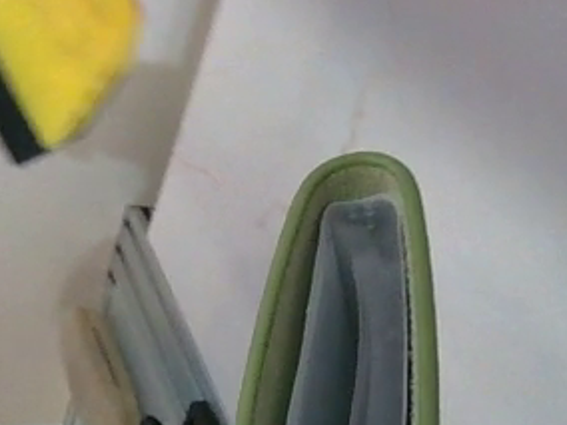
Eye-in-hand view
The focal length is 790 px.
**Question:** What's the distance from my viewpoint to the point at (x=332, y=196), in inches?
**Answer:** 5.2

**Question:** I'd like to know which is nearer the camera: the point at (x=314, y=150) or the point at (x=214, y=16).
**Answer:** point at (x=314, y=150)

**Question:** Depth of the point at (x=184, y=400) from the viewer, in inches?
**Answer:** 21.7

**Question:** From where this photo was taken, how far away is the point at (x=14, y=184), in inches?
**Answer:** 24.4

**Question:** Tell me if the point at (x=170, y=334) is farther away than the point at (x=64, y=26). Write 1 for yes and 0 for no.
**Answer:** 1

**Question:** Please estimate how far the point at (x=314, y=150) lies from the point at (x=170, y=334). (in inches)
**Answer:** 8.5

